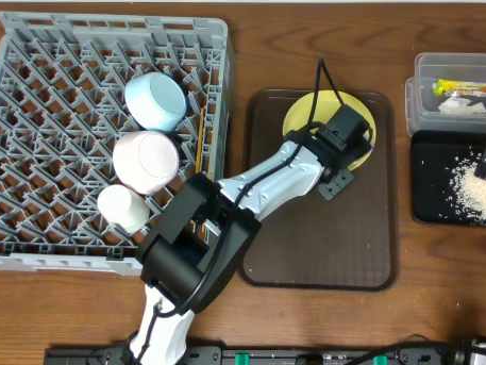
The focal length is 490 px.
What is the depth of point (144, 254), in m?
0.514
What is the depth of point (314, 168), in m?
0.623
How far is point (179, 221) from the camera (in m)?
0.500
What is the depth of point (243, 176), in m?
0.548
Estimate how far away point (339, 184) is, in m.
0.834
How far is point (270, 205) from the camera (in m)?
0.562
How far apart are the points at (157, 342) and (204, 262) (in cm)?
18.4
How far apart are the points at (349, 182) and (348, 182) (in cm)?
0.2
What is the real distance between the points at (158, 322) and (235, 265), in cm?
13.8
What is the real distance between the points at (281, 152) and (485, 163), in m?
0.286
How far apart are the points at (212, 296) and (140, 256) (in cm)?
8.7
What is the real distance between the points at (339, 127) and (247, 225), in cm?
28.9
